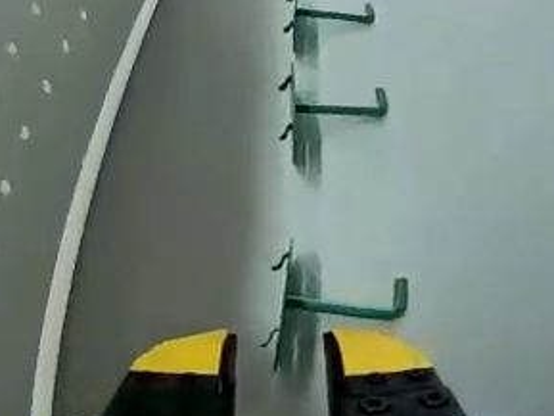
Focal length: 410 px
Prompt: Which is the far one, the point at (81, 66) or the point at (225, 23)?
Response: point at (225, 23)

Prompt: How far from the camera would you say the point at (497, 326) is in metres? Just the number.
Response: 0.120

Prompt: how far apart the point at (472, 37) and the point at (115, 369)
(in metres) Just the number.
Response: 0.219

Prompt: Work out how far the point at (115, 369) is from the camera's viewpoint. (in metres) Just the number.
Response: 0.145

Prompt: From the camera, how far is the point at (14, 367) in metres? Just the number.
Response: 0.129

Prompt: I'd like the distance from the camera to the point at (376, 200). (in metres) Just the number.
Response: 0.150

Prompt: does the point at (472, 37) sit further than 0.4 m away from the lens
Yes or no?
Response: no

